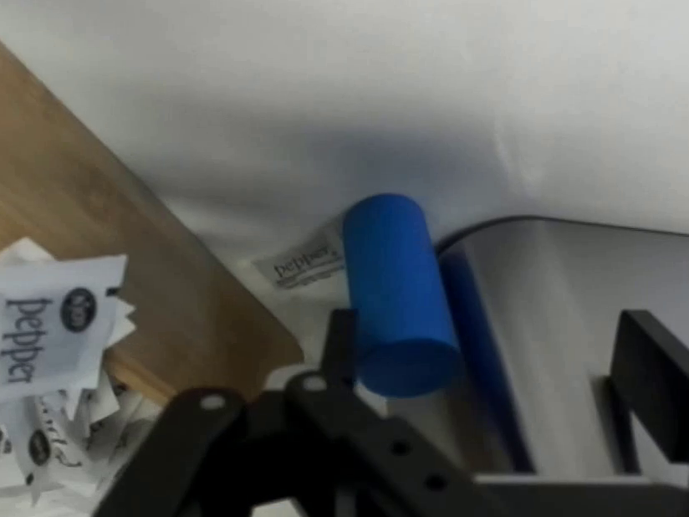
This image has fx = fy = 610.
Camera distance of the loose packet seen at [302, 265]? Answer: Around 22.4 cm.
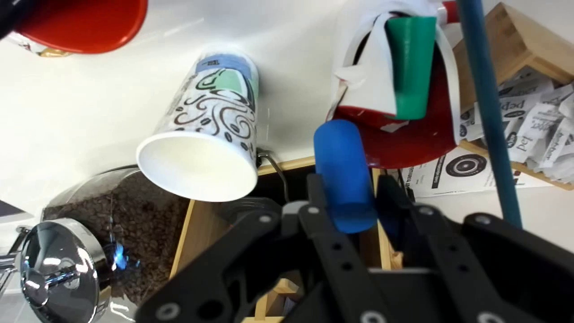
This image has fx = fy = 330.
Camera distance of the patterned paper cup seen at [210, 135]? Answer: Around 21.6 cm.
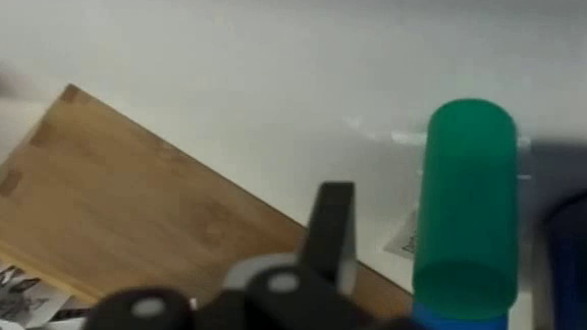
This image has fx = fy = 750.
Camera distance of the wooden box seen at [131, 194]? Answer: Around 25.2 cm.
